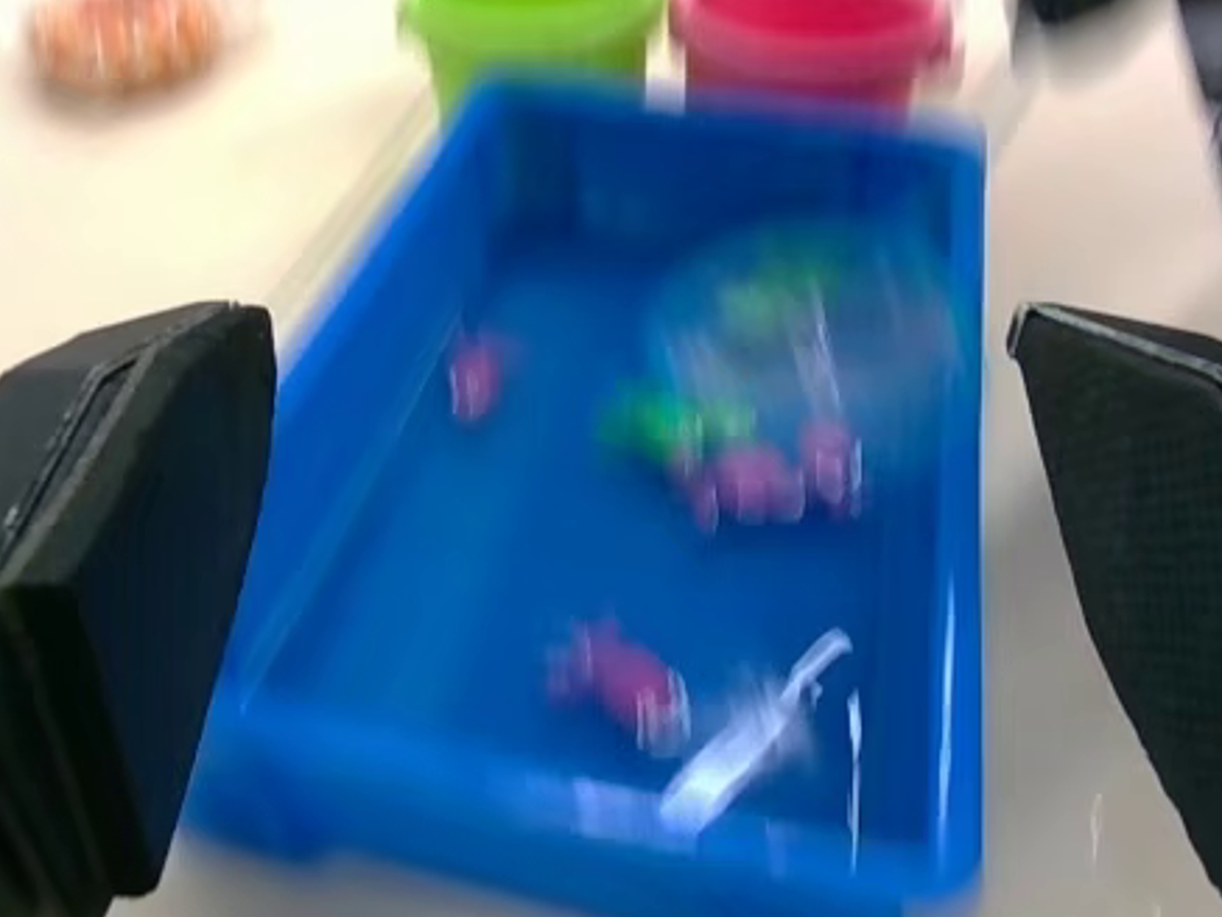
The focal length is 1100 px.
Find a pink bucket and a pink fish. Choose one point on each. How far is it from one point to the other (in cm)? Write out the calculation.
Pink bucket: pixel (829, 20), depth ≈ 49.0 cm
Pink fish: pixel (611, 672), depth ≈ 29.6 cm
Gap in the image plane ≈ 26.4 cm
Depth gap = 49.0 - 29.6 = 19.4 cm
Total distance = sqrt(gap in the image plane^2 + depth gap^2) = sqrt(26.4^2 + 19.4^2) = 32.8 cm
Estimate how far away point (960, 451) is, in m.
0.274
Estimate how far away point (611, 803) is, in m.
0.221
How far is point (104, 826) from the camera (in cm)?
6.6
